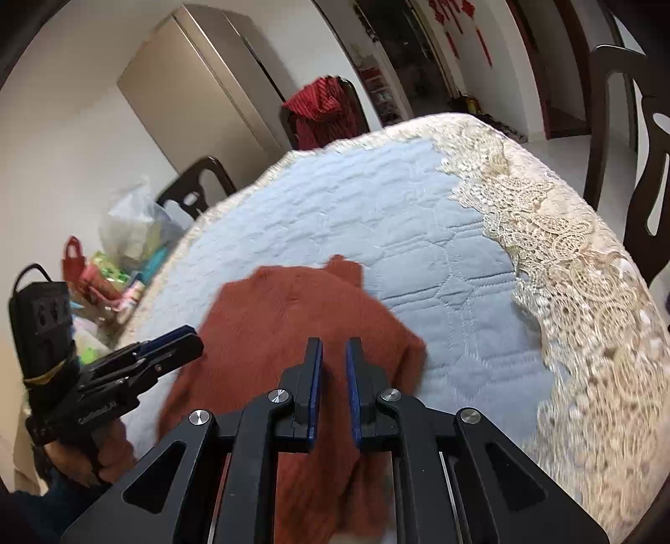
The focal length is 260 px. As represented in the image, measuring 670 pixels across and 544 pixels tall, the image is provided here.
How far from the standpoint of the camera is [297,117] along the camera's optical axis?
0.948m

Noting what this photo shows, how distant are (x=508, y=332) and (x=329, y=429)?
11.1 cm

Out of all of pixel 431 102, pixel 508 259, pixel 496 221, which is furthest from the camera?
pixel 431 102

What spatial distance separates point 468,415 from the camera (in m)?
0.062

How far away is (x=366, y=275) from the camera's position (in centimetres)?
21.1

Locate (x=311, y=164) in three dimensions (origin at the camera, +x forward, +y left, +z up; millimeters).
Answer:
(500, 45, 244)

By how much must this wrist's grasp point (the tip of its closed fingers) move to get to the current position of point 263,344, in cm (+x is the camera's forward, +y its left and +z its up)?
(2.6, 4.5, -0.3)

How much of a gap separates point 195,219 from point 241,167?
0.380 m

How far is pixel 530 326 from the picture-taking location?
0.378 ft

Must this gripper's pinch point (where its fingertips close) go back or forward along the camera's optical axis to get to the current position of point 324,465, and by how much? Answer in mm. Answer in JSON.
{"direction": "back", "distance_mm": 34}

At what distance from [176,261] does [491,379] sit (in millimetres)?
637

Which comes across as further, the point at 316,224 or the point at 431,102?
the point at 431,102

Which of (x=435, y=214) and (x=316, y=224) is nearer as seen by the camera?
(x=435, y=214)

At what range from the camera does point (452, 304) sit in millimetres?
153

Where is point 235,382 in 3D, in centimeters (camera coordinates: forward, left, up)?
(14.1, 5.9, -6.2)

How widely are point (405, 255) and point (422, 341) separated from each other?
83 millimetres

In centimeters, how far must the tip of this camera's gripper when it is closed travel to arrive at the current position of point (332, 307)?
3.2

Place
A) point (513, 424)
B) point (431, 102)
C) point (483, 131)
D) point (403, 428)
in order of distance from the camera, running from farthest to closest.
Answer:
1. point (431, 102)
2. point (483, 131)
3. point (513, 424)
4. point (403, 428)

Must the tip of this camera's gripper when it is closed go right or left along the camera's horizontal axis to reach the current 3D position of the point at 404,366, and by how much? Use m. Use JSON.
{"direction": "right", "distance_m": 0.039}

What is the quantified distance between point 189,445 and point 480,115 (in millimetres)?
3208

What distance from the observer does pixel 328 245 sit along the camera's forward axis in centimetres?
27.0

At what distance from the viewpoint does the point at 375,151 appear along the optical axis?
0.403 meters

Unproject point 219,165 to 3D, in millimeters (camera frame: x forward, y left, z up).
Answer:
(811, 416, 427)

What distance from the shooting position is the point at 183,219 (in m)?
0.951

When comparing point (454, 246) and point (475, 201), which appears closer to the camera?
point (454, 246)

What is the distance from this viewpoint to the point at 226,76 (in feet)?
2.595

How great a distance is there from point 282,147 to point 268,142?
0.249ft
